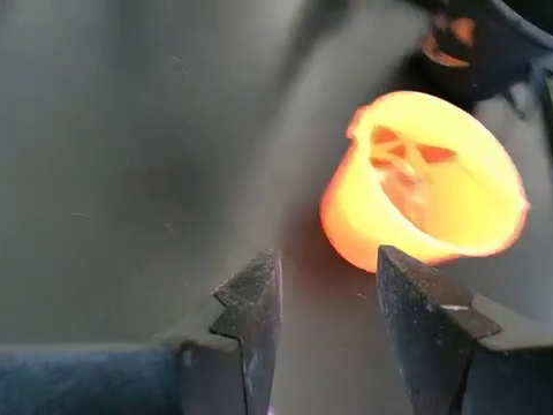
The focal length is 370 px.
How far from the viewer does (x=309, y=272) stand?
33.9 cm

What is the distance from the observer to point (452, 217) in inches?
13.67

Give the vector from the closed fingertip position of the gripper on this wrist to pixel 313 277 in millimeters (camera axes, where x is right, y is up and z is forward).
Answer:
(19, -45, 230)

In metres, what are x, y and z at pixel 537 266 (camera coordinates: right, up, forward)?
(0.309, -0.070, 0.427)

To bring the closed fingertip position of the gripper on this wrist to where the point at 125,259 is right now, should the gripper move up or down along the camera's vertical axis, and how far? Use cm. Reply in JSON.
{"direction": "down", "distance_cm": 2.3}

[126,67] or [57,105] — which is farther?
[126,67]

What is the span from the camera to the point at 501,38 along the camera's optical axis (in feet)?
1.325

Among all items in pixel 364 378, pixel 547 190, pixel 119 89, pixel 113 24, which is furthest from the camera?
pixel 547 190

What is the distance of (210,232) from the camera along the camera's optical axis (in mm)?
329

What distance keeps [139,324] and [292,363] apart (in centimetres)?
12.2

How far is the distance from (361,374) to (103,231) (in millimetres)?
243

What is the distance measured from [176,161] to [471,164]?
0.271 metres

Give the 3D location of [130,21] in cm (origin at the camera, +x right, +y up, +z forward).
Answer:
(-15.5, 19.8, 40.2)

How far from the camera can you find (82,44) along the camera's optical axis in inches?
14.63

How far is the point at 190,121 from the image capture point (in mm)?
371

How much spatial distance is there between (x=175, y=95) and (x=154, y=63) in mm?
42

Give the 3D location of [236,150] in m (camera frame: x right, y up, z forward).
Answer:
(-0.039, 0.056, 0.372)

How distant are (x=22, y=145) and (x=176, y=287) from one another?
17.3 cm

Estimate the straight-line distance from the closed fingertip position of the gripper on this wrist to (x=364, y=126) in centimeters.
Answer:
19.9

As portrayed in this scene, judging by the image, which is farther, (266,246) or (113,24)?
(113,24)

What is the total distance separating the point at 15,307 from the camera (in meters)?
0.265

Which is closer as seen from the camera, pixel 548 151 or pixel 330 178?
pixel 330 178

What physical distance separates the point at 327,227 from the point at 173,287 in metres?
0.151

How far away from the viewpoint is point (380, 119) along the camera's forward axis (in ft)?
1.047

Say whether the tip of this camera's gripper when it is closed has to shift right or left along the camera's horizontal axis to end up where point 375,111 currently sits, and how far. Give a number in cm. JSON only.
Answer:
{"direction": "right", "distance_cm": 6.3}

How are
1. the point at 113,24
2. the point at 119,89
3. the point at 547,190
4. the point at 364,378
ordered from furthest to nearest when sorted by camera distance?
the point at 547,190 → the point at 113,24 → the point at 119,89 → the point at 364,378

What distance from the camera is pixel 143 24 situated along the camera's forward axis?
40.5cm
